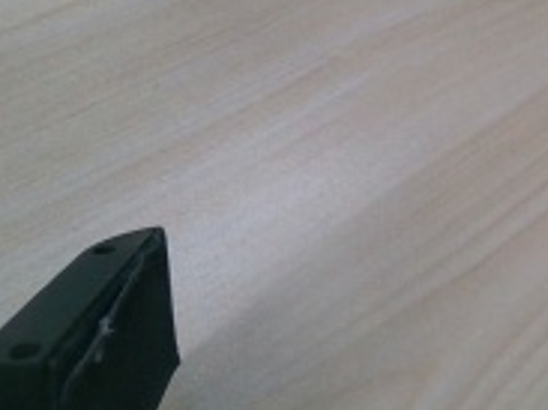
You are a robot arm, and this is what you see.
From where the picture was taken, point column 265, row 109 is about 16.3 cm away.
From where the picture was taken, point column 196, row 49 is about 16.8 cm away.
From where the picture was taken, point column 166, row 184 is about 15.0 cm away.
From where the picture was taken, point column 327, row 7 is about 18.2 cm away.
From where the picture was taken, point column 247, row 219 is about 14.9 cm away.
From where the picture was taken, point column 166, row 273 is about 9.8 cm away.
